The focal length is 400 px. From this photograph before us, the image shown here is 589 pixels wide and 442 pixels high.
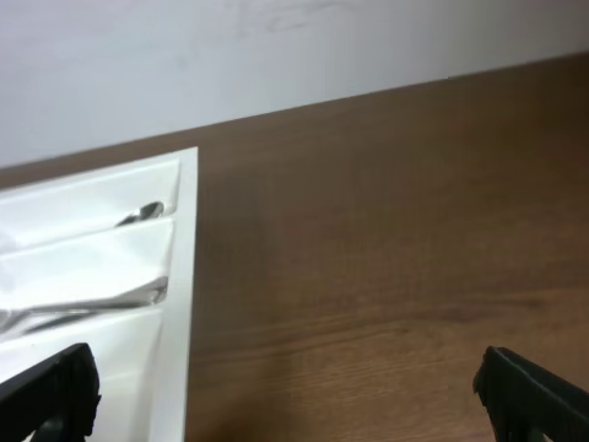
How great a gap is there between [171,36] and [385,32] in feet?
0.971

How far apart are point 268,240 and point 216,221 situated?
68 millimetres

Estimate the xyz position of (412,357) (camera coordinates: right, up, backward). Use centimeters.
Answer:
(7.7, -8.9, -25.8)

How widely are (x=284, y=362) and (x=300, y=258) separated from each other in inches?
3.95

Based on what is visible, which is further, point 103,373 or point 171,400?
point 103,373

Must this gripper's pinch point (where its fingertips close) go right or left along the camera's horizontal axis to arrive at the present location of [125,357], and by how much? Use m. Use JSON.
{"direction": "left", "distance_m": 0.115}

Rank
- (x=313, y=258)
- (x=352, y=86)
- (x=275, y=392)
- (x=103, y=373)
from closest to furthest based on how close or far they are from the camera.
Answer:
(x=275, y=392)
(x=103, y=373)
(x=313, y=258)
(x=352, y=86)

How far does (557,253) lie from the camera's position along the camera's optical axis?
1.008ft

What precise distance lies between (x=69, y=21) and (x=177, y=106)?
167 mm

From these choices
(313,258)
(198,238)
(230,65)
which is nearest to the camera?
(313,258)

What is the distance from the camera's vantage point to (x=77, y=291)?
354mm

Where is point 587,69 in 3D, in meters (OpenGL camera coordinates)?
(0.408, 0.211, -0.556)

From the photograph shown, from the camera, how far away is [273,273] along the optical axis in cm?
33.7

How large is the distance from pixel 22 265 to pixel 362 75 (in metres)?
0.491

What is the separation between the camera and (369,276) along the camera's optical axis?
31.8 cm

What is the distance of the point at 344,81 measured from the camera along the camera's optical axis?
23.33 inches

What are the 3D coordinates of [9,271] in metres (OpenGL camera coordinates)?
(-0.252, -0.045, -0.344)

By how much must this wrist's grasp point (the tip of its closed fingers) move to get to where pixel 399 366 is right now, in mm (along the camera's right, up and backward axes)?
(69, -58, -160)

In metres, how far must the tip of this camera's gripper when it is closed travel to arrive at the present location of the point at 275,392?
0.176

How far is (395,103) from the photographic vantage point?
22.13 inches

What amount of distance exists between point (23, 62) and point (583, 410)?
66.1 centimetres

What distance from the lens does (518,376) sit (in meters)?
0.081

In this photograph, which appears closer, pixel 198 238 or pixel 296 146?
pixel 198 238

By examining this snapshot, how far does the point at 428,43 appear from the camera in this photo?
573mm

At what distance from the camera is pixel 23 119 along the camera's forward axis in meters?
0.566

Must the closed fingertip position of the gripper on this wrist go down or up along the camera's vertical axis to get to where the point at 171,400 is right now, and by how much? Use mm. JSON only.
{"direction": "down", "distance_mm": 60}
